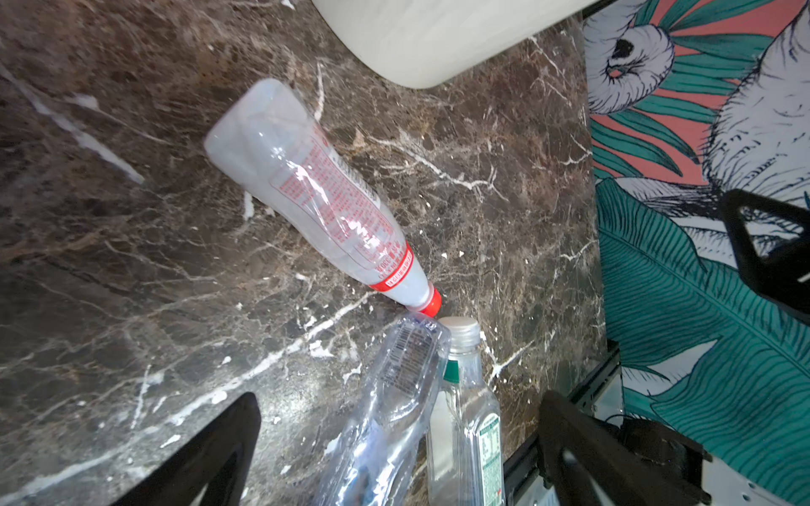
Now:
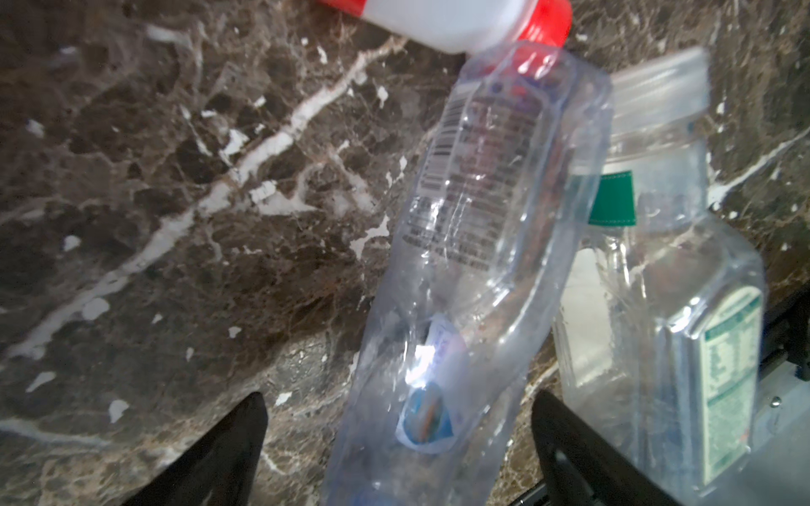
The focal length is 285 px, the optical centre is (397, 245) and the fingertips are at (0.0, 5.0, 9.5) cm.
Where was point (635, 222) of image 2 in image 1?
[459, 381]
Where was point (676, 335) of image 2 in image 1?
[471, 433]
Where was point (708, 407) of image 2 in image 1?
[483, 470]
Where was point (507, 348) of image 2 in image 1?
[413, 429]
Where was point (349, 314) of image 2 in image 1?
[333, 416]
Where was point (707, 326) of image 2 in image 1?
[480, 429]
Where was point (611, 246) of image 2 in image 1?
[453, 391]
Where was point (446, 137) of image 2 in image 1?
[400, 342]
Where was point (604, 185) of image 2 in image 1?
[449, 364]
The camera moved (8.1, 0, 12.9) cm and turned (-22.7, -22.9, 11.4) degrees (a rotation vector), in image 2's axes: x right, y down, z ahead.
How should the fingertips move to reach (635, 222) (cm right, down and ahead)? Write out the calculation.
Same point in image 1: (459, 381)
Lens distortion: small, but non-square pixels can throw off triangulation
Estimated depth ~ 9.8 cm
Right of the camera = (x - centre x) * depth / focal length = (635 - 397) * 9.8 / 285 = 8.2 cm
Down from the camera = (y - centre y) * depth / focal length = (222 - 245) * 9.8 / 285 = -0.8 cm
Offset = (right, down, depth) - fingertips = (8.2, -0.8, 9.8) - (0.0, 5.0, 9.5) = (8.2, -5.8, 0.3) cm
Between the fingers? no
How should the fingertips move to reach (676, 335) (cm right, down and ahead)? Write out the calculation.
Same point in image 1: (471, 433)
Lens distortion: small
Corrected for the turn = (471, 433) rotated by (22.7, 22.9, -11.4) degrees = (619, 291)
Shift in x = 619 - 676 = -57 px
Pixels from centre = 619 - 397 = 222 px
Depth = (focal length * move right - pixels from centre * move ahead) / shift = (285 * 8.1 - 222 * 12.9) / (-57) = (2308.5 - 2863.8) / (-57) = -555.3 / (-57) = 9.7 cm
Right of the camera ~ 9.5 cm
Down from the camera ~ 2.9 cm
Offset = (right, down, depth) - fingertips = (9.5, 2.9, 9.7) - (0.0, 5.0, 9.5) = (9.5, -2.1, 0.2) cm
Between the fingers? no
